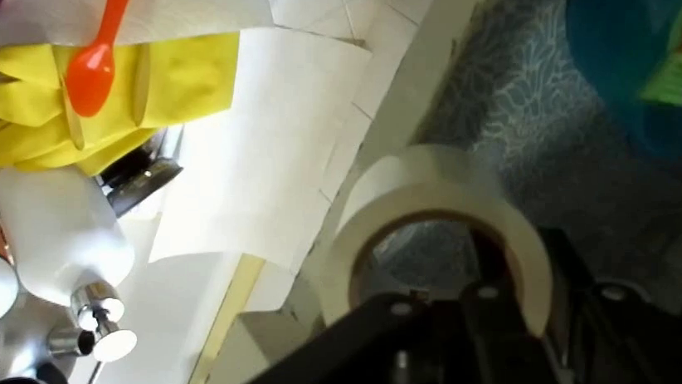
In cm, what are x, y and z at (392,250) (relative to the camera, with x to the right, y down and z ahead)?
(2.1, 2.4, 24.5)

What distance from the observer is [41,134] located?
486mm

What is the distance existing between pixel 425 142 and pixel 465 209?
7.4 cm

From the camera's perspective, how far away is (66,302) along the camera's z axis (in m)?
0.467

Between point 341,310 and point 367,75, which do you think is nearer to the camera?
point 341,310

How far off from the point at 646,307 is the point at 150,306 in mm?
698

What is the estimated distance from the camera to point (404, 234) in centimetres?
24.4

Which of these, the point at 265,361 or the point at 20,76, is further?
the point at 20,76

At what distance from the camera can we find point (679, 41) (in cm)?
16.9

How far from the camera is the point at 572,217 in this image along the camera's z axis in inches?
12.87

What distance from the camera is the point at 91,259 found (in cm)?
46.7

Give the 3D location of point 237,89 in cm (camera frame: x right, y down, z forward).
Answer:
(-9.9, -9.9, 60.7)

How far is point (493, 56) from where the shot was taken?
21.0cm

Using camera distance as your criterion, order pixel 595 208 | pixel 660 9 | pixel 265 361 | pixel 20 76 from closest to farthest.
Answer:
1. pixel 660 9
2. pixel 265 361
3. pixel 595 208
4. pixel 20 76

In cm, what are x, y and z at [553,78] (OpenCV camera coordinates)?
(8.6, -4.6, 23.8)

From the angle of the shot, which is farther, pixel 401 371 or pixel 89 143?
pixel 89 143

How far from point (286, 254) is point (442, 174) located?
659 millimetres

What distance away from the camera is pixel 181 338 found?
0.816 meters

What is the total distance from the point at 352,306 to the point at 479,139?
10.4cm

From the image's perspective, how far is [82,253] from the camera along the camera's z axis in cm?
46.6

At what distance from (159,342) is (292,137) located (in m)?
0.325

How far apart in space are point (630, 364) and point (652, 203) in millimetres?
331

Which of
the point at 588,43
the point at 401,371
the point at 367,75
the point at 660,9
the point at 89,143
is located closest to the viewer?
the point at 401,371
